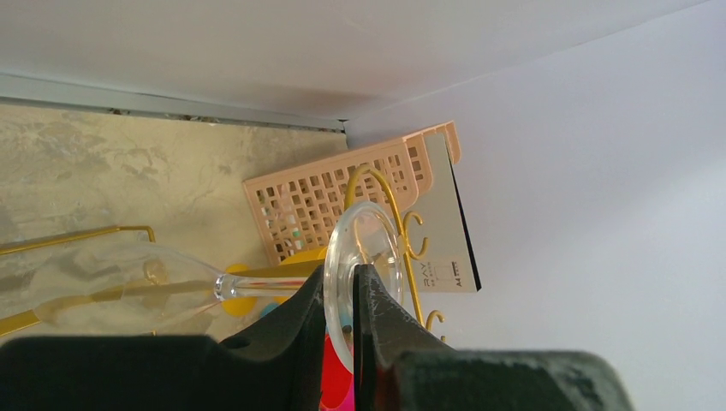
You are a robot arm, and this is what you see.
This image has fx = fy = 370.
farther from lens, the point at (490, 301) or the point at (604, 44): point at (490, 301)
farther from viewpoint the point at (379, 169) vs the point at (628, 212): point at (628, 212)
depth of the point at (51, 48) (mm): 316
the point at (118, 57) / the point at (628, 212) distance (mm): 857
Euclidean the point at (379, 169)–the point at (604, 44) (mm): 567
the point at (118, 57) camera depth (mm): 356
